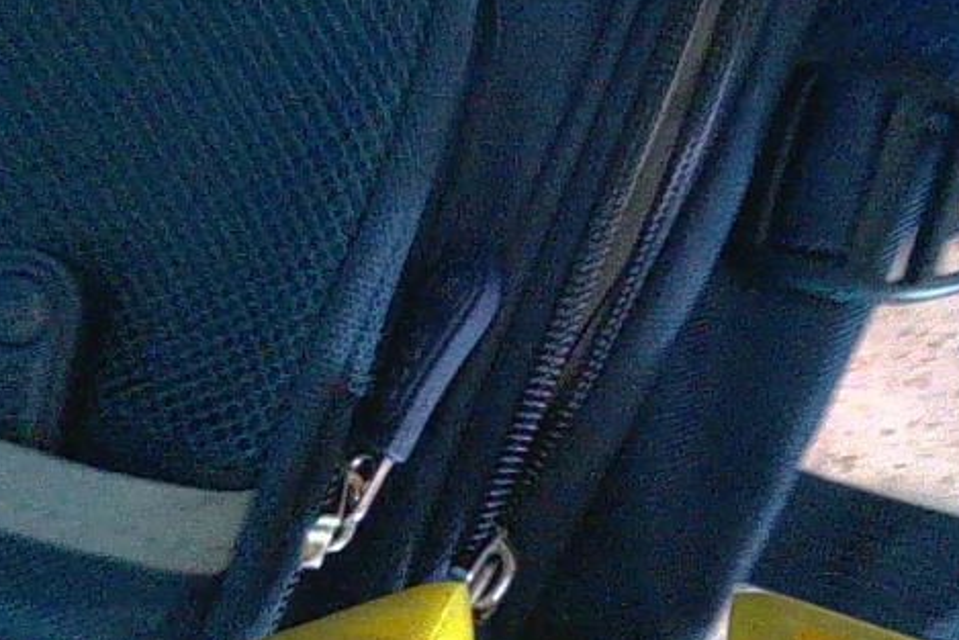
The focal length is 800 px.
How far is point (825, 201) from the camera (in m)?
0.11
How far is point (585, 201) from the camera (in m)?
0.11
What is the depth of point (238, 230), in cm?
9.2
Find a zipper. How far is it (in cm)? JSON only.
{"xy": [704, 39], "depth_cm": 10.5}
